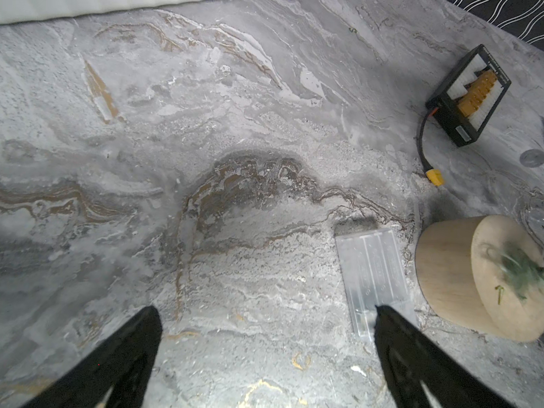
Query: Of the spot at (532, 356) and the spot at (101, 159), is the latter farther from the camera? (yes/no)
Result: No
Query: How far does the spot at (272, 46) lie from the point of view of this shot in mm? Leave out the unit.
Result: 225
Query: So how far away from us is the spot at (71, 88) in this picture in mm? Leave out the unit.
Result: 162
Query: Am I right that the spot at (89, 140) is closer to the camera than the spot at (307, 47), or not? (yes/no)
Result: Yes
